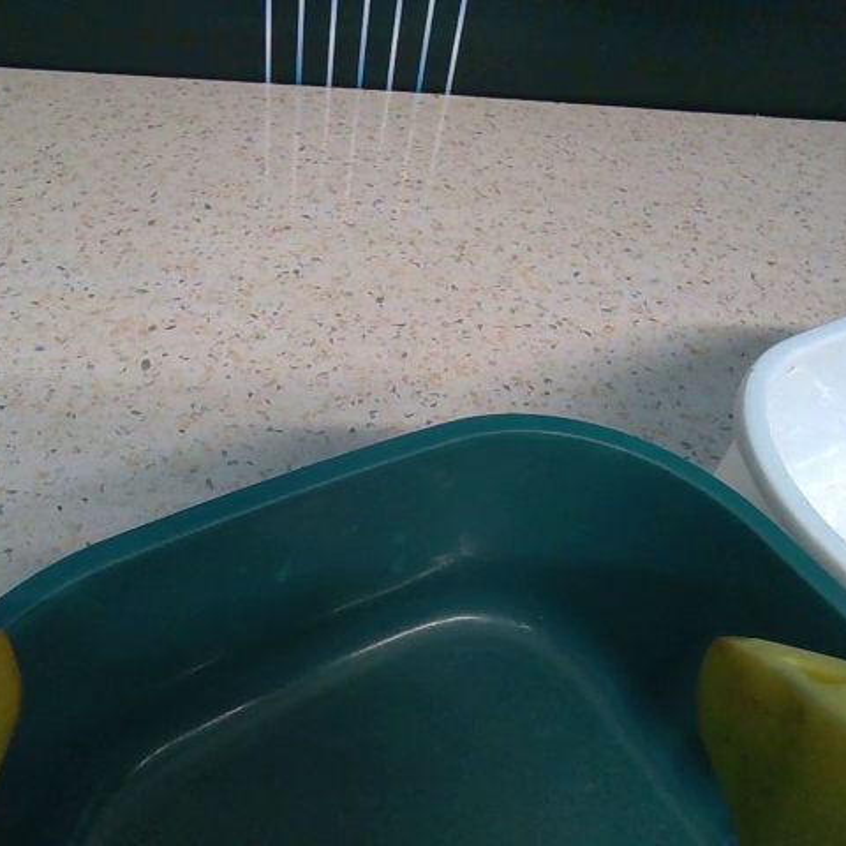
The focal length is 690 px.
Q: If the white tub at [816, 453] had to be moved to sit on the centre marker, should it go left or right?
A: left
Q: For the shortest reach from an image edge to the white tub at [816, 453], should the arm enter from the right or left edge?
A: right
